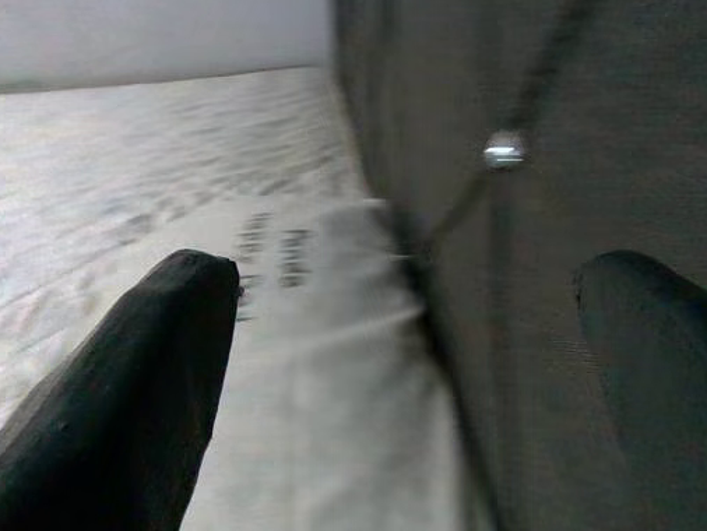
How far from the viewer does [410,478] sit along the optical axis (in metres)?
0.326

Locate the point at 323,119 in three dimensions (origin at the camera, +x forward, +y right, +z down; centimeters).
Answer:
(107.0, -5.6, -27.6)

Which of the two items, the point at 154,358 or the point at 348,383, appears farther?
the point at 348,383

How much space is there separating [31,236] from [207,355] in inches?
34.09

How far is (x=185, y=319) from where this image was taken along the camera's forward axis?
79 mm

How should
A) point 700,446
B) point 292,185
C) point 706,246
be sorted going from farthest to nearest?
1. point 292,185
2. point 706,246
3. point 700,446

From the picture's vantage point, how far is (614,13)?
0.159 meters

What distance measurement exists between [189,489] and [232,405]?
281mm

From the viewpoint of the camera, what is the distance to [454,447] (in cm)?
36.0

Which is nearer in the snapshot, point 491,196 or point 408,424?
point 491,196

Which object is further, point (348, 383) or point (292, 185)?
point (292, 185)

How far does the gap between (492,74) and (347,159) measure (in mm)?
681

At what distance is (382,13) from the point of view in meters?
0.547

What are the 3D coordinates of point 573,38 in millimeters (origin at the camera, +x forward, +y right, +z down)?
(183, 73, -75)

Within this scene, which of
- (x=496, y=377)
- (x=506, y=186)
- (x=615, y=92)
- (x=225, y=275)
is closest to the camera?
(x=225, y=275)

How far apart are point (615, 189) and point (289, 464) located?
23.3 centimetres

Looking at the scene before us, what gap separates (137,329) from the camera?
73 millimetres

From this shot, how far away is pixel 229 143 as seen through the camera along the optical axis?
1.021 metres

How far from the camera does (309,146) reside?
0.988 meters

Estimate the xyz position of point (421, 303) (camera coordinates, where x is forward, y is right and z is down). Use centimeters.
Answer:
(49.3, 5.9, 3.3)

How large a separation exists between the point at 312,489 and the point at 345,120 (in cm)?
83.5

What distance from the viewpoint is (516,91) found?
0.773 feet

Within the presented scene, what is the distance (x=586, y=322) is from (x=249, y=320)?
1.094 feet
